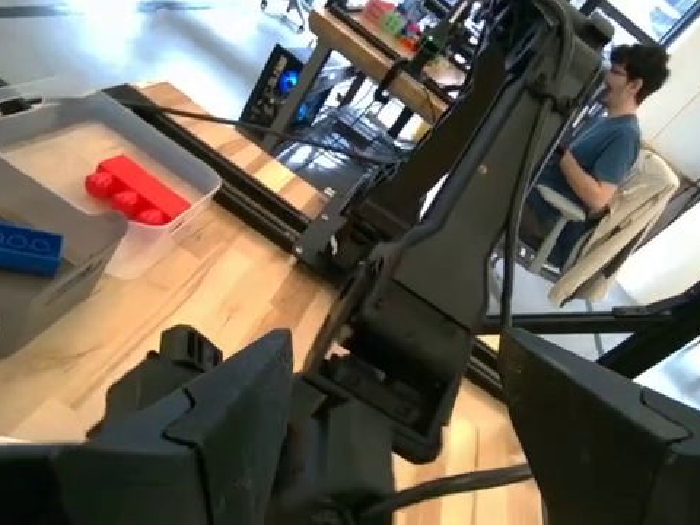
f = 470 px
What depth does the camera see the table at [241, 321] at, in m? ~0.5 m
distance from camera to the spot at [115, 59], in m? ~2.4 m
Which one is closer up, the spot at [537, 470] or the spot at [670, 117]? The spot at [537, 470]
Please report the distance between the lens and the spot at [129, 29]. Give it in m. ~2.7 m
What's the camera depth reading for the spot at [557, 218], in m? ~2.1 m
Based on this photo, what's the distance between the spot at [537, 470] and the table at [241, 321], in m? ~0.4 m
